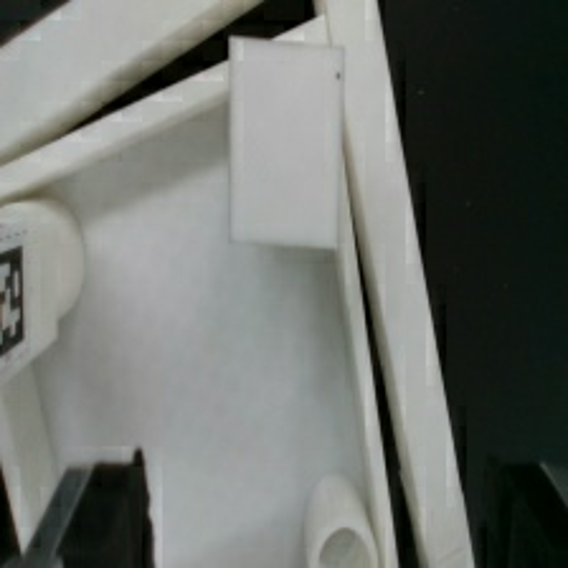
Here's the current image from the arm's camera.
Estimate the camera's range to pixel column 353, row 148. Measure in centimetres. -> Approximately 16.9 centimetres.
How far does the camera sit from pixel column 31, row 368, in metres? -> Approximately 0.199 metres.
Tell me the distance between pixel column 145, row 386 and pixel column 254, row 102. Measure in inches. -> Approximately 4.9 inches.
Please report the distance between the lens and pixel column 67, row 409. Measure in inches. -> Approximately 7.9 inches.
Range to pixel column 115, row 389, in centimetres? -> Approximately 20.2 centimetres.
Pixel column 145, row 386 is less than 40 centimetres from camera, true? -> Yep.
